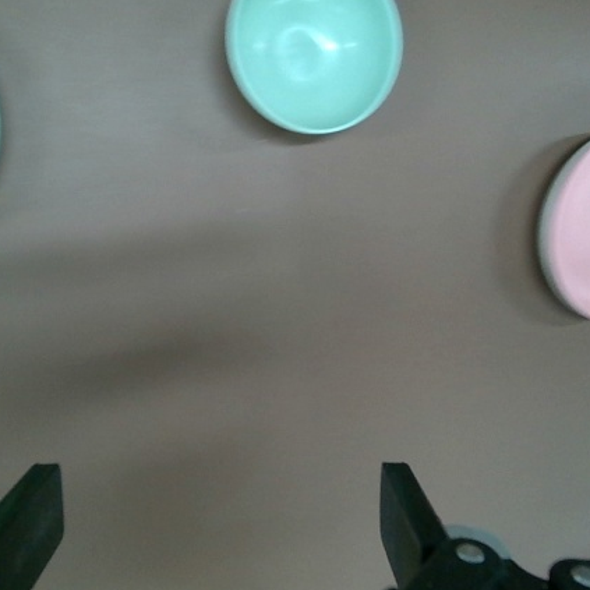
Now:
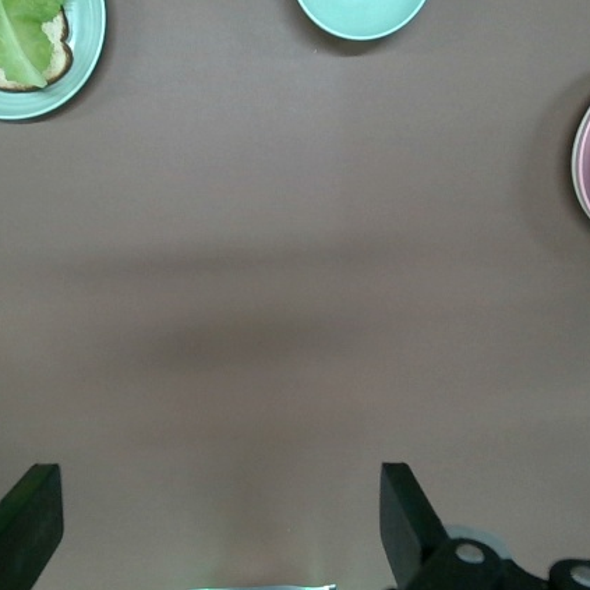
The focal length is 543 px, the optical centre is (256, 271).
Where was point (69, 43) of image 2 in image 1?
out of view
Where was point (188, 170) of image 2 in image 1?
[119, 294]
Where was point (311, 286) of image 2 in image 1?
[278, 410]
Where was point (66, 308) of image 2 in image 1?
out of view
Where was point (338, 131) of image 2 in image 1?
[295, 231]
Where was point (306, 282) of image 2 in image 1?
[271, 406]
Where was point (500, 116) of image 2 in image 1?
[466, 200]
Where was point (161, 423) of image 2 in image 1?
out of view
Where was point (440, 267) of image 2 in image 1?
[416, 368]
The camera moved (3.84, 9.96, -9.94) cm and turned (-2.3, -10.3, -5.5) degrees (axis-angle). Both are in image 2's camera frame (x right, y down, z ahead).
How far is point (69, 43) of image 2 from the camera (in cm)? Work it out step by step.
Match in image 1: out of view, so can't triangulate
Estimated depth ~ 53.5 cm
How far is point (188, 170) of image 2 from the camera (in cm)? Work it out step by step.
Match in image 1: (119, 294)
Lens distortion: small
Without the rotation = (119, 294) rotated by (2.3, 10.3, 5.5) degrees = (219, 264)
Parallax in y = 264 - 170 = 94 px
Pixels from centre = 264 - 271 = -7 px
Depth = (focal length * move down - pixels from centre * move ahead) / parallax = (543 * 9.96 - (-7) * (-9.94)) / 94 = (5408.28 - 69.58) / 94 = 5338.7 / 94 = 56.8 cm
